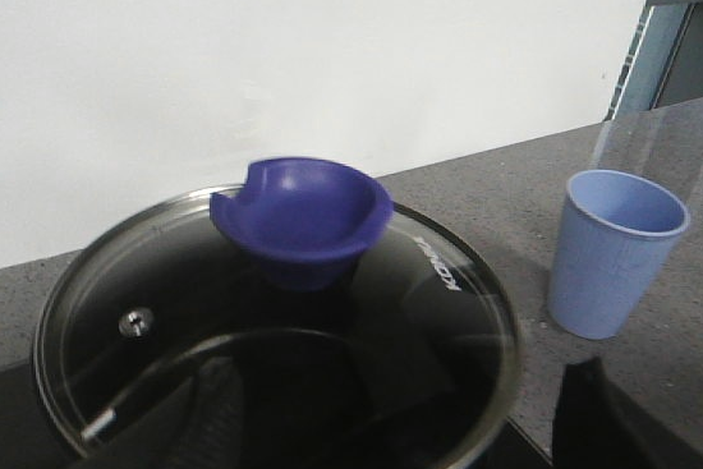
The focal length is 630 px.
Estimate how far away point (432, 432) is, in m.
0.20
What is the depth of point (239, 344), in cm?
22.1
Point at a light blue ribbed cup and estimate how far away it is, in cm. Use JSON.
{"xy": [589, 274], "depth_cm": 43.3}
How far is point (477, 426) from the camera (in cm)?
20.0
